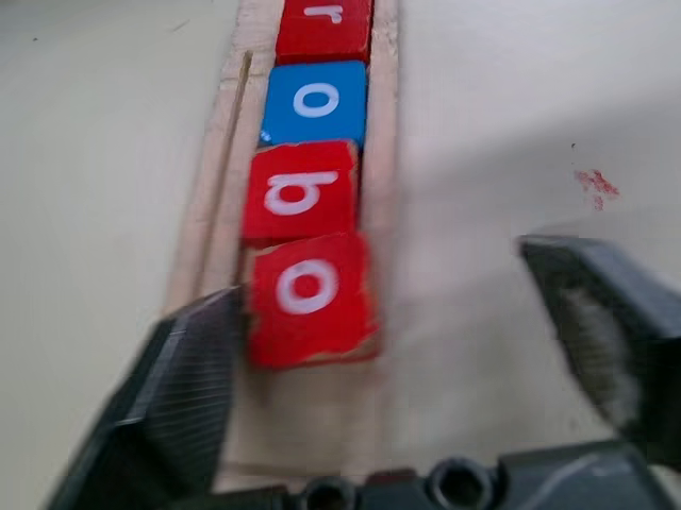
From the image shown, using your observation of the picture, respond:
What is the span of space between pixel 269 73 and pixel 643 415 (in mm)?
132

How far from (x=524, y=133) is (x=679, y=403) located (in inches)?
3.72

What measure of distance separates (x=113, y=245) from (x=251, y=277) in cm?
4.4

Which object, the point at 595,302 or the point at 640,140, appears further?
the point at 640,140

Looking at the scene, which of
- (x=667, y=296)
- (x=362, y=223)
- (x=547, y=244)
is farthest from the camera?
(x=362, y=223)

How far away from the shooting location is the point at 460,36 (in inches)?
5.89

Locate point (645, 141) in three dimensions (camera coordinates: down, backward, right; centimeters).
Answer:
(-3.6, -13.0, 9.8)

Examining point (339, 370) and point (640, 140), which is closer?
point (339, 370)

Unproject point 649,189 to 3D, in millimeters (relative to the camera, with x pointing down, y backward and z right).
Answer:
(-19, -123, 94)

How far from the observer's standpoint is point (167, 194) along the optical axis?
12.6 centimetres

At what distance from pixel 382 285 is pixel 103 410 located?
2.76 inches

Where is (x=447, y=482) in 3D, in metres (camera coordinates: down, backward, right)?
(0.032, -0.058, 0.016)

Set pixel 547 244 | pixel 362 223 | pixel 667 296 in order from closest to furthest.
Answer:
pixel 667 296
pixel 547 244
pixel 362 223

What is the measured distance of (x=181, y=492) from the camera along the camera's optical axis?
2.63 inches

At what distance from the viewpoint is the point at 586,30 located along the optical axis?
0.492 feet

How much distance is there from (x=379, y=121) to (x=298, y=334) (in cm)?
7.1

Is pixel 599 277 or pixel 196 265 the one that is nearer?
pixel 599 277

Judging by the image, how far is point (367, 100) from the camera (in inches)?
5.21

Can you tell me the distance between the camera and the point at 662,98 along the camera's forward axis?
0.137 metres

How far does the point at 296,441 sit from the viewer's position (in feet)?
0.318

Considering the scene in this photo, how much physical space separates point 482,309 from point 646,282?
4.5cm

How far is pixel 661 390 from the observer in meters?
0.062

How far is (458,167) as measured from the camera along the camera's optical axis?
0.128m
